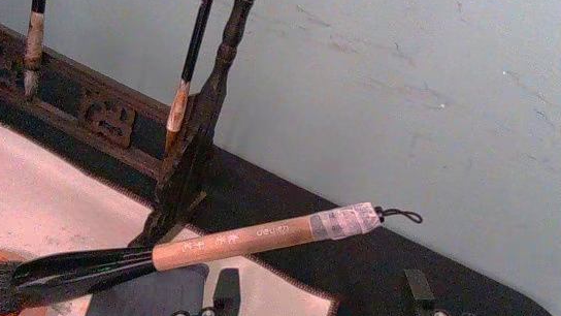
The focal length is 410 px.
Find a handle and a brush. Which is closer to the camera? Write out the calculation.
Handle: pixel (359, 219), depth ≈ 19.6 cm
Brush: pixel (173, 126), depth ≈ 27.9 cm
Depths: 19.6 < 27.9
Closer: handle
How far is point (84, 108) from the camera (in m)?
0.311
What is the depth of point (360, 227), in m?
0.196
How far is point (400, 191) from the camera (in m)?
0.456
